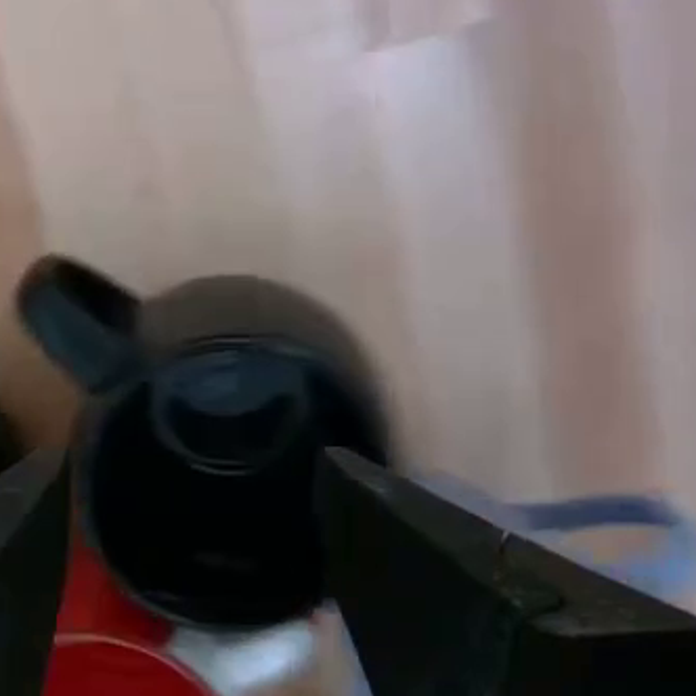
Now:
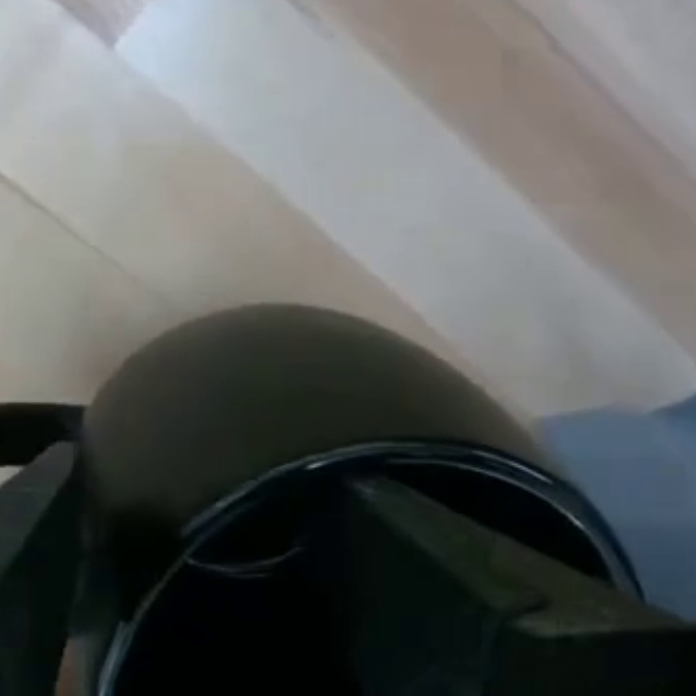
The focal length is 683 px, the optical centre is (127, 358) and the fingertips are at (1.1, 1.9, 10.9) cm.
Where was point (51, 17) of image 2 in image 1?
[340, 14]
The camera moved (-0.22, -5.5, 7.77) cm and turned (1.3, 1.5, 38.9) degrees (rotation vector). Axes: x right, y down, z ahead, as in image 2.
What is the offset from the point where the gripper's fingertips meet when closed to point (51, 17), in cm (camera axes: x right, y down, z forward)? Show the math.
Match in image 1: (340, 14)
Lens distortion: small, but the shift is too small to rely on once the turn is undone
Depth ≈ 17.7 cm
Right of the camera = (x − centre x) × depth ÷ focal length = (51 − 127) × 17.7 ÷ 683 = -2.0 cm
Down from the camera = (y − centre y) × depth ÷ focal length = (17 − 358) × 17.7 ÷ 683 = -8.8 cm
Offset = (right, down, depth) − fingertips = (-2.0, -8.8, 17.7) − (1.1, 1.9, 10.9) = (-3.1, -10.7, 6.8) cm
Would closing now pinch that exact spot? no
